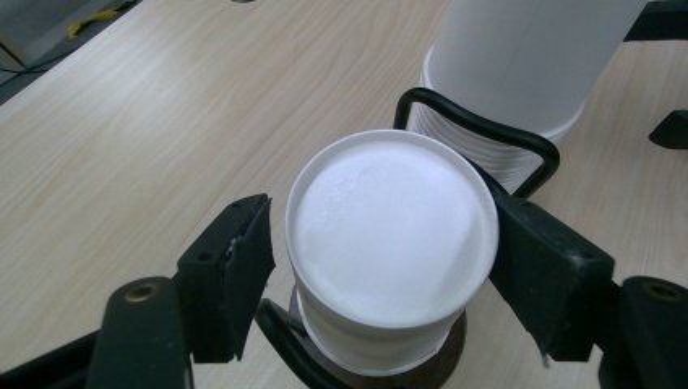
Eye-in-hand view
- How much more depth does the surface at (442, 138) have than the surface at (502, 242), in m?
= 0.082
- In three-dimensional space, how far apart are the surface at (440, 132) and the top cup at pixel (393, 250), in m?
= 0.104
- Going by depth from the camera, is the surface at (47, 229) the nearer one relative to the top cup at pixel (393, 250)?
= no
